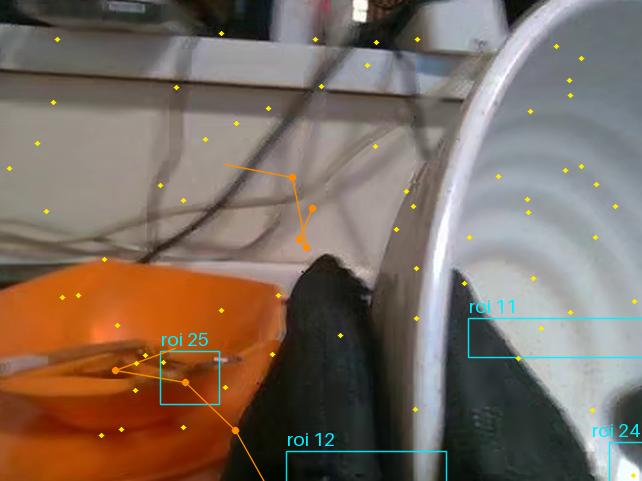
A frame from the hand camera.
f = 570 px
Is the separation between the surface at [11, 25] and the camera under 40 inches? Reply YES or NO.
YES
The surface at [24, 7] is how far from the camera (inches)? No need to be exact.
roughly 17 inches
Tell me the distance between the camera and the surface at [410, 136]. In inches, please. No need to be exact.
roughly 21 inches
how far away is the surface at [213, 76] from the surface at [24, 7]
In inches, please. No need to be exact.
roughly 6 inches
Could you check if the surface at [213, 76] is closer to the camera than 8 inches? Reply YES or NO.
NO
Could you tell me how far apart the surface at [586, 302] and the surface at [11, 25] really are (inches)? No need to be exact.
roughly 19 inches
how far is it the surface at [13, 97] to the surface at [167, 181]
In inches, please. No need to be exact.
roughly 6 inches
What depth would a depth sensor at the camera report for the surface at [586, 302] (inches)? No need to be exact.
roughly 6 inches
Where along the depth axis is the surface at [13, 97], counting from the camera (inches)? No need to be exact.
roughly 20 inches
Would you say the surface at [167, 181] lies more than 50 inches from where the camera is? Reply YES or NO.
NO
